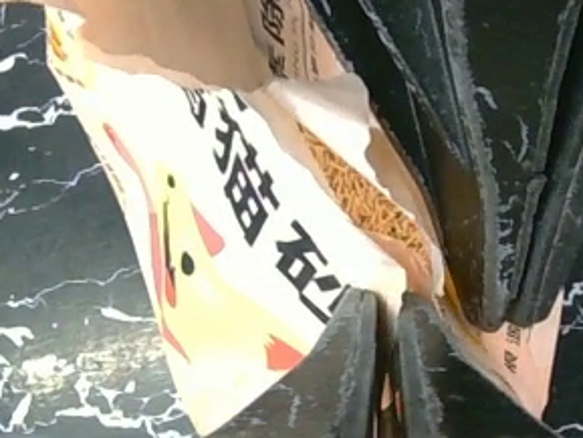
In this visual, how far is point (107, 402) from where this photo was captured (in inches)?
13.47

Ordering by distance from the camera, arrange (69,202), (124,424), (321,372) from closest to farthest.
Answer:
(321,372), (124,424), (69,202)

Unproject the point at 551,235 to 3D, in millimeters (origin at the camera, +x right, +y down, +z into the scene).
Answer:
(44, 3, 129)

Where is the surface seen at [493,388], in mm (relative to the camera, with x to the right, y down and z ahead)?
(25, 21, 95)

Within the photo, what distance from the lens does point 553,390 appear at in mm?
299

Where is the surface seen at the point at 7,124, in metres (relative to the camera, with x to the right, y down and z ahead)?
(-0.136, -0.046, 0.404)

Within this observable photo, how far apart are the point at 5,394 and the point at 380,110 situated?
26.6 centimetres

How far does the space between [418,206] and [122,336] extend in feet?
0.77

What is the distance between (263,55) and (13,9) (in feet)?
1.08

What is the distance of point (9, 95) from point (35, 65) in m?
0.02

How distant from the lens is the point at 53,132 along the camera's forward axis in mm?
396

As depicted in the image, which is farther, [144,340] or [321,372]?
[144,340]

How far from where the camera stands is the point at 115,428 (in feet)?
1.11

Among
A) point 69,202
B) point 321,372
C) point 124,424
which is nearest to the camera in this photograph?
point 321,372

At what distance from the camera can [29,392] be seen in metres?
0.35

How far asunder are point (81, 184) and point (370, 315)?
0.27 m

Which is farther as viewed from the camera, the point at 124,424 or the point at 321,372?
the point at 124,424

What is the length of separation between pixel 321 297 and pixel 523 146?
0.06m

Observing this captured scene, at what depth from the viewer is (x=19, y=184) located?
39.0cm

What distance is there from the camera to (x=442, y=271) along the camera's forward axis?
0.471 feet

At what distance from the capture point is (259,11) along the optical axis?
143mm

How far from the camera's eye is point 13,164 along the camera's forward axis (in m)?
0.40
